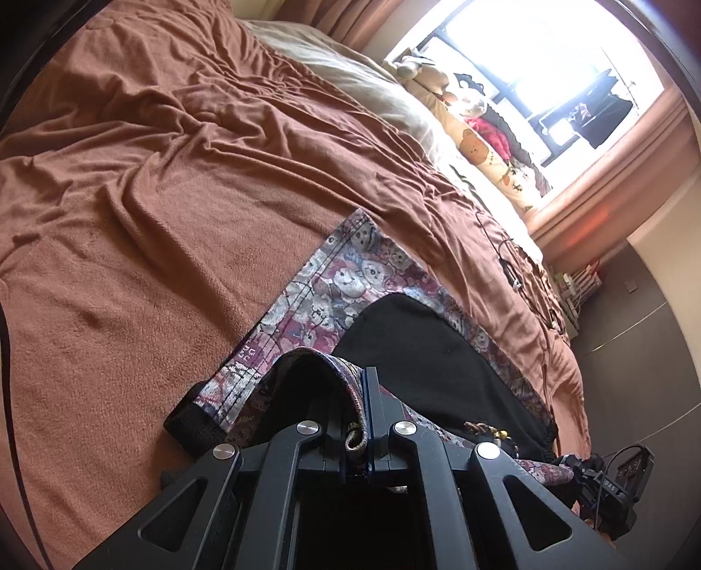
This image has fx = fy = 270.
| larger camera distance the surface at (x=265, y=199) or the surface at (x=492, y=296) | The surface at (x=492, y=296) |
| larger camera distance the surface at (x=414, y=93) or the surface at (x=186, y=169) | The surface at (x=414, y=93) |
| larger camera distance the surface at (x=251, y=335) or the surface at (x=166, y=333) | The surface at (x=251, y=335) |
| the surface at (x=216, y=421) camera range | 12.3 cm |
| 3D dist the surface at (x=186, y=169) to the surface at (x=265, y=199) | 9.9 cm |
